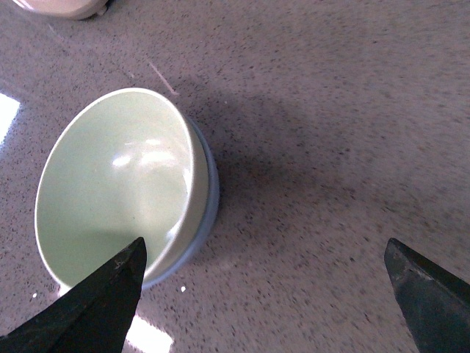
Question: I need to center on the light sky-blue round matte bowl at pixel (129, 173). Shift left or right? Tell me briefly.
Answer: It's left for the light sky-blue round matte bowl.

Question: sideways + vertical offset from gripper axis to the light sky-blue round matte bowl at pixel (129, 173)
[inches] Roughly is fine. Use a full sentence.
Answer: It's 4 inches to the left and 2 inches down in the gripper's frame.

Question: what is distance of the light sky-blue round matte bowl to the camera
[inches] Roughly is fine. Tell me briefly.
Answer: Close to 10 inches.

